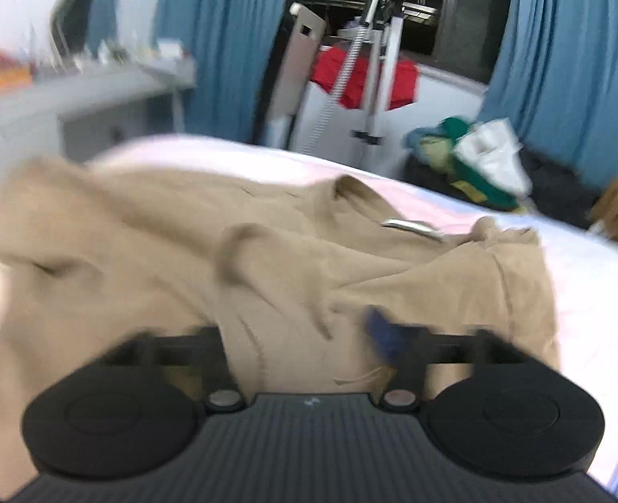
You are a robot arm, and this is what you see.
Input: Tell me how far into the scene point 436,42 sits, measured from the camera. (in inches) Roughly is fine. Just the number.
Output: 46
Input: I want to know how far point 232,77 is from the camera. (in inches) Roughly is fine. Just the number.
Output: 59
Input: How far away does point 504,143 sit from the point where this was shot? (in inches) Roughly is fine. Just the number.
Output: 31
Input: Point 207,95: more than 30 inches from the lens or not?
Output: yep
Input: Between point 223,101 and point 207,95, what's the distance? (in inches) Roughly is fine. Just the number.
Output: 5
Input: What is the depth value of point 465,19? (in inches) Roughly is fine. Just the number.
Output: 42
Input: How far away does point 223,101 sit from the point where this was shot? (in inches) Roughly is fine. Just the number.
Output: 63
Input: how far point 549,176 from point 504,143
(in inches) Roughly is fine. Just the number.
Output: 7
